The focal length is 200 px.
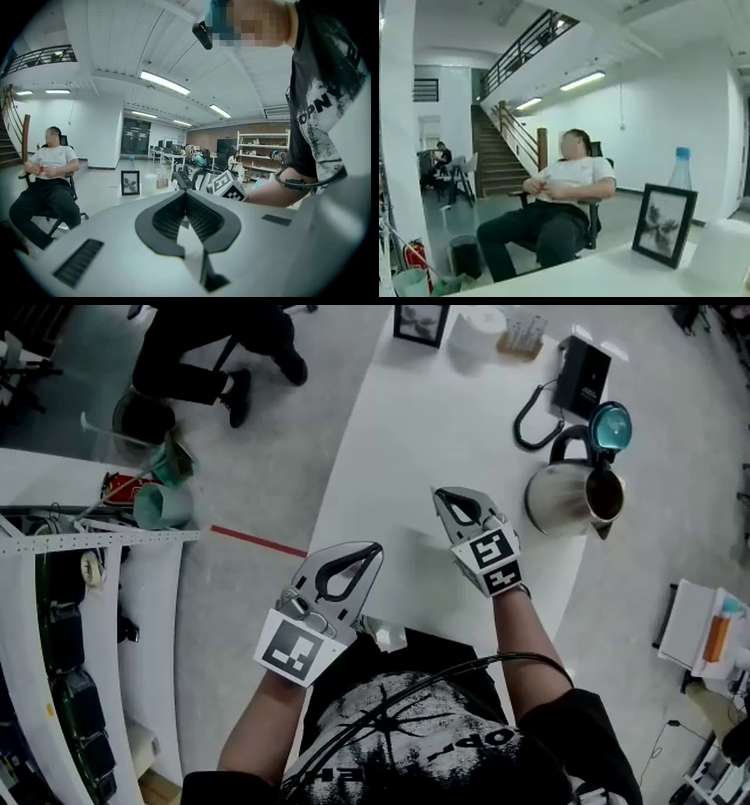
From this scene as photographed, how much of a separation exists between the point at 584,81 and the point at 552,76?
2.639ft

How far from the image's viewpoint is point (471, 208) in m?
2.767

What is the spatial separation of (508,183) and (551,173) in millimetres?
2746

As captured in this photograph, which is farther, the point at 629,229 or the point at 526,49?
the point at 526,49

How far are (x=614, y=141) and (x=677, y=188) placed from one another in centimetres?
416.6

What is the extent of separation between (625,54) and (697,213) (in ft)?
10.158

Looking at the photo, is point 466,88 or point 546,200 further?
point 466,88

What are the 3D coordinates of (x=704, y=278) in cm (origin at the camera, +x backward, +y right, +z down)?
(-29.3, 27.2, 21.2)

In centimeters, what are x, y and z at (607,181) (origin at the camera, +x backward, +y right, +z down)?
(-129.3, 27.6, 20.0)

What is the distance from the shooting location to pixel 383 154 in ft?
3.479

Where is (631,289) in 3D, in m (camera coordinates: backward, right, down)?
(-0.277, 0.122, 0.220)

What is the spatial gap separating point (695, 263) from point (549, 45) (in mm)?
4340

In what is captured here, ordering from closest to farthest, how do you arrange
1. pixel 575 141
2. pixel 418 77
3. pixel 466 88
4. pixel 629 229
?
pixel 575 141
pixel 629 229
pixel 466 88
pixel 418 77

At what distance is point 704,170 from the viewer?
3033mm

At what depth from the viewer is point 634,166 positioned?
159.57 inches

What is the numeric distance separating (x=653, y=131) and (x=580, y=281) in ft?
12.703

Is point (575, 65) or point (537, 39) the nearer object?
point (575, 65)

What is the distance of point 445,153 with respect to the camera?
4.709 m

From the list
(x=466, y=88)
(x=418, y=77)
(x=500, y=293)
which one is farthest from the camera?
(x=418, y=77)

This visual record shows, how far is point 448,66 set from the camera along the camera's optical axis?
7.217m

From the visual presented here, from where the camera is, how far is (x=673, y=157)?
3.452 meters

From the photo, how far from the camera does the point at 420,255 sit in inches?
38.41

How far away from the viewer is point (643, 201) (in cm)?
44.1
